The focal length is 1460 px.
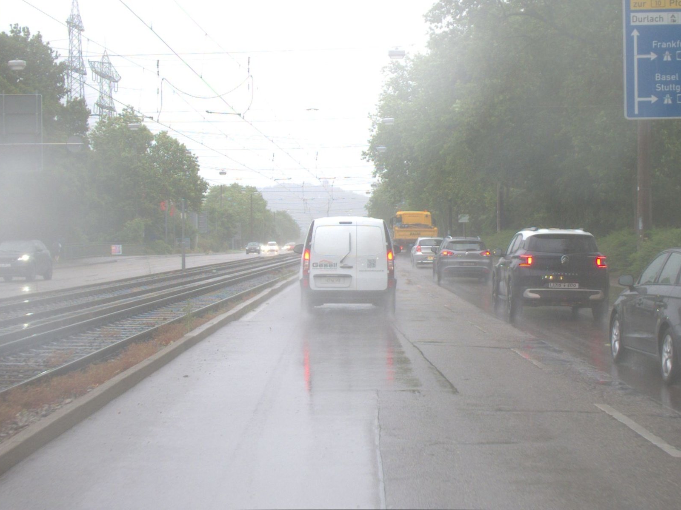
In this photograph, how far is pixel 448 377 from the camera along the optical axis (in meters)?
15.5

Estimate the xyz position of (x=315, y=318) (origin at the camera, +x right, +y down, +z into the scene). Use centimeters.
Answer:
(-43, 109, 2528)

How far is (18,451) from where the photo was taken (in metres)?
9.28

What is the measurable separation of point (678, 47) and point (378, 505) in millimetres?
32729

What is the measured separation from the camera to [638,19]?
39.0 m

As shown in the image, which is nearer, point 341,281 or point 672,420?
point 672,420

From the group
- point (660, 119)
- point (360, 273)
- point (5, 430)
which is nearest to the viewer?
point (5, 430)

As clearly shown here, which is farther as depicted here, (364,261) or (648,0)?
(648,0)

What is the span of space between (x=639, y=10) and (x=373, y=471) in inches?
1247

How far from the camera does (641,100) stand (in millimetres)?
38959

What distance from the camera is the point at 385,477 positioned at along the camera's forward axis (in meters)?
9.18

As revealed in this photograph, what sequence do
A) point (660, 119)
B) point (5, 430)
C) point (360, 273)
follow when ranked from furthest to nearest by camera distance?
point (660, 119)
point (360, 273)
point (5, 430)

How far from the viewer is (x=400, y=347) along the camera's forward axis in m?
25.4

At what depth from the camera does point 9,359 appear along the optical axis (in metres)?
19.3

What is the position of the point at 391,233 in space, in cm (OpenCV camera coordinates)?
(89, -38, 2552)

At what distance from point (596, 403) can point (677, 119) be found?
26902 millimetres

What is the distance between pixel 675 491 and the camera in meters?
8.82

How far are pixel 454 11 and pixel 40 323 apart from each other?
83.6 ft

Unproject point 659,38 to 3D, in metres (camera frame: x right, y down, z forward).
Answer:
(8.55, -5.76, 38.92)

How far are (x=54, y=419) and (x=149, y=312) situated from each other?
18.0m

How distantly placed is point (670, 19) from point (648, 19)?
568 millimetres

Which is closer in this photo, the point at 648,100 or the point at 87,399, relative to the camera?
the point at 87,399

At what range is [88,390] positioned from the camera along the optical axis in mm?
14297
